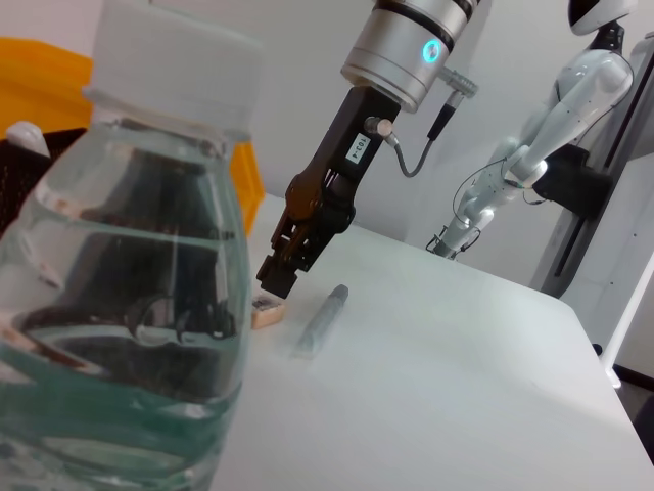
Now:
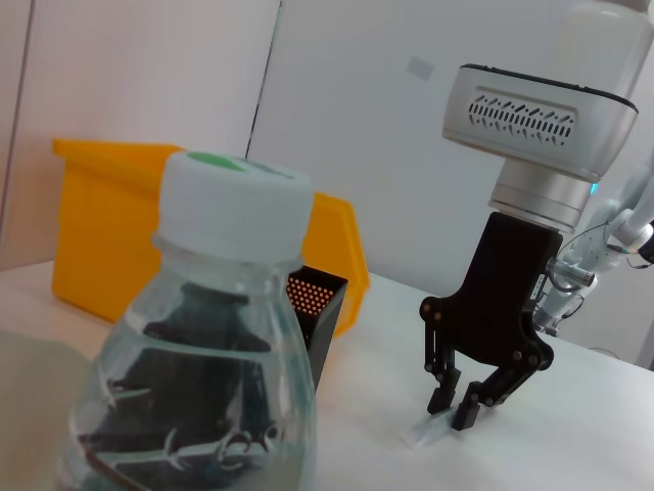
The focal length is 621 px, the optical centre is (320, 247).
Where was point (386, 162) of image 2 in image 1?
[284, 77]
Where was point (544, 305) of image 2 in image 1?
[444, 238]
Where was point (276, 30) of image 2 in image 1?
out of view
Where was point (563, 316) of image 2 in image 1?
[461, 248]
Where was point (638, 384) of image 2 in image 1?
[511, 297]
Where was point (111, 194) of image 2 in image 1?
out of view
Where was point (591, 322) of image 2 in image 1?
[487, 255]
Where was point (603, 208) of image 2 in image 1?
[504, 145]
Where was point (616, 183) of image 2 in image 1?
[517, 122]
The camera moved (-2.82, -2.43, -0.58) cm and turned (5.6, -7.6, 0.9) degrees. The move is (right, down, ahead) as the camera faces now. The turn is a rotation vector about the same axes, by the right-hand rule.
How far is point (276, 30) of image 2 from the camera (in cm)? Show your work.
Match in image 1: out of view, so can't triangulate
Depth ≈ 80.8 cm
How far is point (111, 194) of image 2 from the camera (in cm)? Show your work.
Match in image 1: out of view, so can't triangulate
Depth ≈ 42.2 cm
